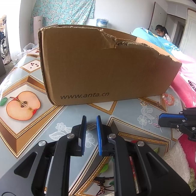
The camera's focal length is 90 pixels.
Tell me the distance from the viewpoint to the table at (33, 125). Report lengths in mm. 105 millimeters
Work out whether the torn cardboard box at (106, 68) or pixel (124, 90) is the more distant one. pixel (124, 90)
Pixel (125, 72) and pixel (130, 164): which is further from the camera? pixel (125, 72)
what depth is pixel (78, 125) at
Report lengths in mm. 97 millimeters
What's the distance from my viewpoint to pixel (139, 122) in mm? 148 millimeters
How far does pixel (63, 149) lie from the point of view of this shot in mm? 61 millimeters
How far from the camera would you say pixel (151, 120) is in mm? 157 millimeters
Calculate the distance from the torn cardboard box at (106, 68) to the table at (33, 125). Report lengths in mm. 128 millimeters
